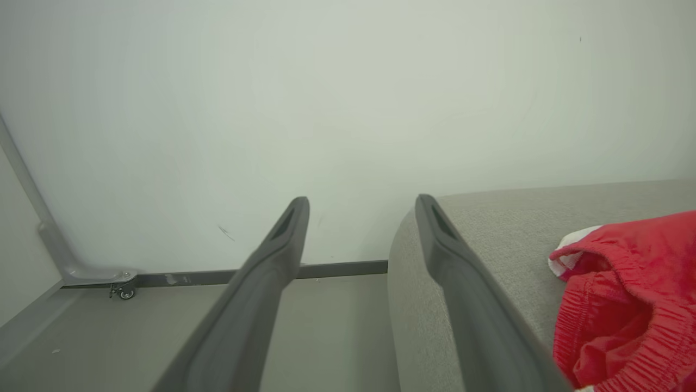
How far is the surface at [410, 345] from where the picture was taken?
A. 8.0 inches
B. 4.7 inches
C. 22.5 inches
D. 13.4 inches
D
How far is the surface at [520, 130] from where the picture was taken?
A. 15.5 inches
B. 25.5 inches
B
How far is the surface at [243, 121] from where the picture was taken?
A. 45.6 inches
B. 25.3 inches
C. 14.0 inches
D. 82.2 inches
B
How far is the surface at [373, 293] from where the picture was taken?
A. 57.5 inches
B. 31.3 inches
B
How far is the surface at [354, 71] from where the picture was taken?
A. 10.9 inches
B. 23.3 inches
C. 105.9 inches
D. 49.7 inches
B
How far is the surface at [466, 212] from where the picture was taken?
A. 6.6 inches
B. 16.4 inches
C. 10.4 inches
B
